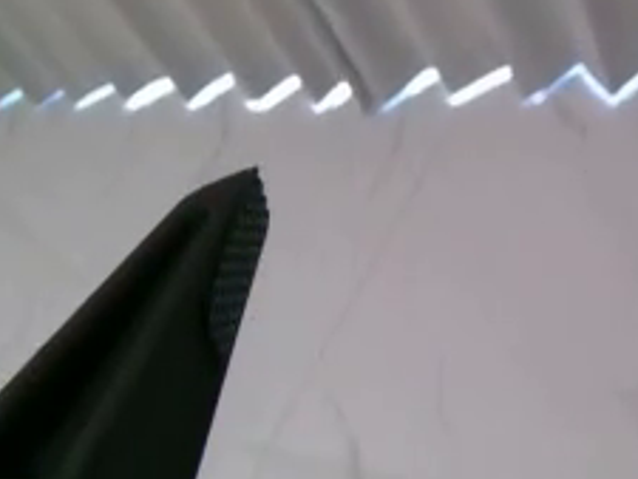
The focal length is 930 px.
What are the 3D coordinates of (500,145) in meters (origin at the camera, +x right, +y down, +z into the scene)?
(0.326, -0.167, 1.623)

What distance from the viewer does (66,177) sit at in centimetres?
230.0

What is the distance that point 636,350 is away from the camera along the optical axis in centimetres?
121.0

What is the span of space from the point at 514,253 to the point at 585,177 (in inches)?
7.21

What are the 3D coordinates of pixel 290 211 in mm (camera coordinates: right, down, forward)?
(-42, -53, 1776)

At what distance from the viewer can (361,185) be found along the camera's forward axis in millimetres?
1737

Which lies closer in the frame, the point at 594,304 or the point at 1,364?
the point at 594,304

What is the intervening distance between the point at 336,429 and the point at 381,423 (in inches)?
2.89

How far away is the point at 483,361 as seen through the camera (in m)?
1.333

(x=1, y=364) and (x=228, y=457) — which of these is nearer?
(x=228, y=457)

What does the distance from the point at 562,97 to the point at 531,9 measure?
0.569 ft

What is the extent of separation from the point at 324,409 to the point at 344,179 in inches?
20.13

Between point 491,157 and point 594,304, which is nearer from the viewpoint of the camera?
point 594,304

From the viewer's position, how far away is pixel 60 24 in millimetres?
2323

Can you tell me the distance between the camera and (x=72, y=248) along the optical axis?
6.819 ft

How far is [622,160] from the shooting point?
1456 mm

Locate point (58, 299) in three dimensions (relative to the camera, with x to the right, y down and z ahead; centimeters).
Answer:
(-49.1, 11.6, 196.9)

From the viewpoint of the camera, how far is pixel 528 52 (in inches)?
63.77

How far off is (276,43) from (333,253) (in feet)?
1.590

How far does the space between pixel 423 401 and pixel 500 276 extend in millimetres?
237

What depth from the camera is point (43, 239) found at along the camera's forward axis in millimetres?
2161
